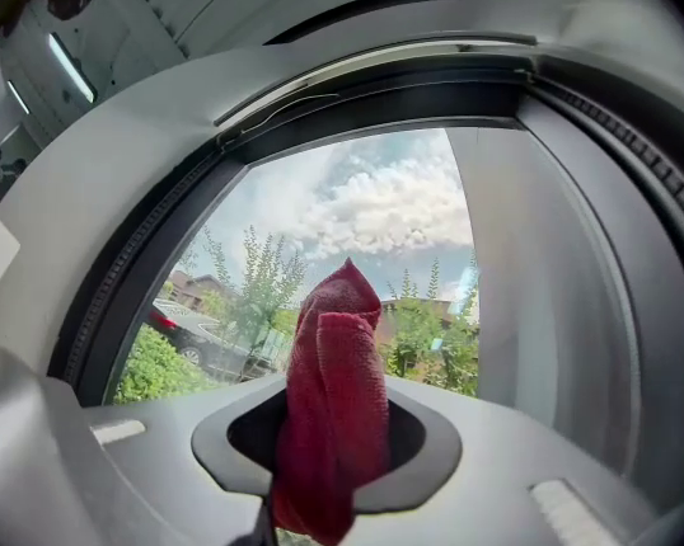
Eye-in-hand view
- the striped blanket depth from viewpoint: not in view
